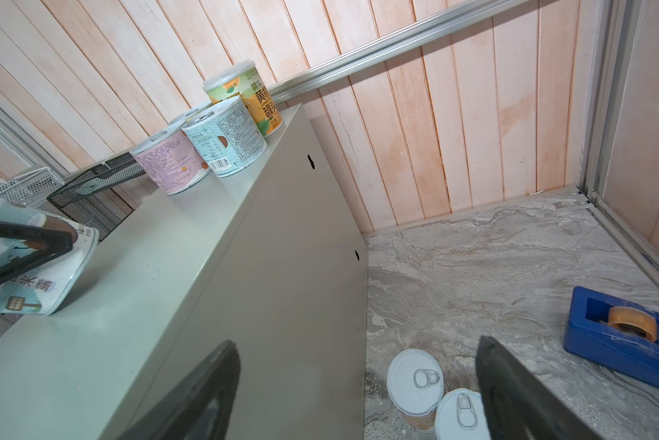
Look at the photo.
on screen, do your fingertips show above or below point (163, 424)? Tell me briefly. The fingertips appear above point (163, 424) in the image.
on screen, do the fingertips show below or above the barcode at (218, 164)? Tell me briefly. In the photo, the fingertips are below the barcode at (218, 164).
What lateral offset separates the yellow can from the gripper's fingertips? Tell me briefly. About 14.2 cm left, I think.
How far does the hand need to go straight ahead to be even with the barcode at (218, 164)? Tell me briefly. Approx. 23.9 cm.
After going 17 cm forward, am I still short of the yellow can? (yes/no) yes
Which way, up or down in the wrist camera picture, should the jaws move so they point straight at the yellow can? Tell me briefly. Up, in the camera frame.
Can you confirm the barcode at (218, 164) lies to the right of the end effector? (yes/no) no
